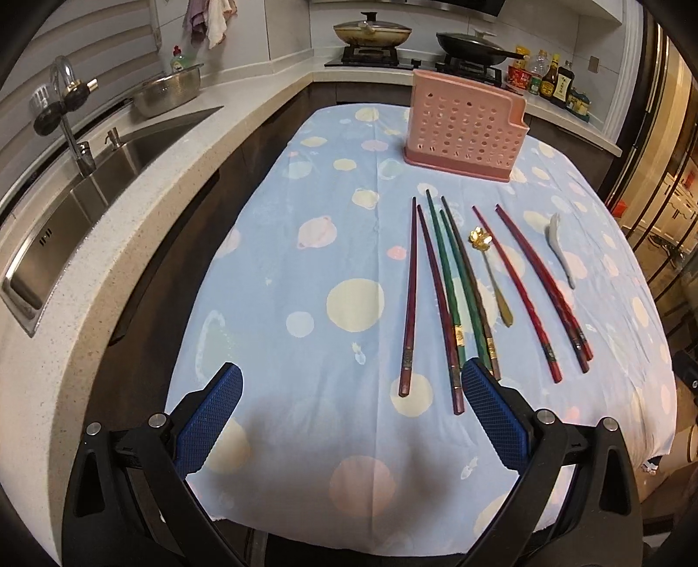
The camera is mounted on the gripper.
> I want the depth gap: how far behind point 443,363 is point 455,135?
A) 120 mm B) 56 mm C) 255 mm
A
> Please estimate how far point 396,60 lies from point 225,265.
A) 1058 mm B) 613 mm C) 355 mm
A
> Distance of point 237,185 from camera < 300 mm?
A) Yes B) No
B
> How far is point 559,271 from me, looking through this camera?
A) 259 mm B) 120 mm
A
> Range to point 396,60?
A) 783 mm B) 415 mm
A
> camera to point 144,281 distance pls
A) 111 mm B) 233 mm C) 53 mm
B
